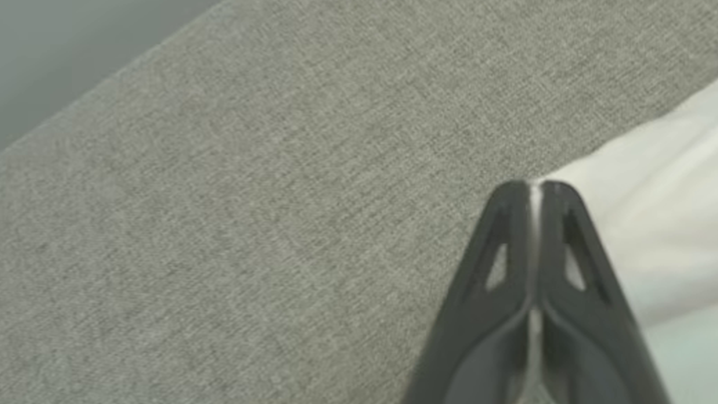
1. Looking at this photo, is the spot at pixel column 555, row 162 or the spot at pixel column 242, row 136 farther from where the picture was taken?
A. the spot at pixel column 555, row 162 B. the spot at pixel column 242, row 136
B.
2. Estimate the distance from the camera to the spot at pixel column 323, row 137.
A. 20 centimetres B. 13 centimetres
A.
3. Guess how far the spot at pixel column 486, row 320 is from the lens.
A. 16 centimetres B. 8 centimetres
B.
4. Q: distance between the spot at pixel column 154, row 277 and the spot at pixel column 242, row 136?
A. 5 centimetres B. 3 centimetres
A.
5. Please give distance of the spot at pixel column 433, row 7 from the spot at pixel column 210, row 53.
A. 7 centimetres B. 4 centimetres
A.
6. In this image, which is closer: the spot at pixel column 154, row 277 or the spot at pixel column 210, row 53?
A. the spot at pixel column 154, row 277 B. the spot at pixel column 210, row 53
A.
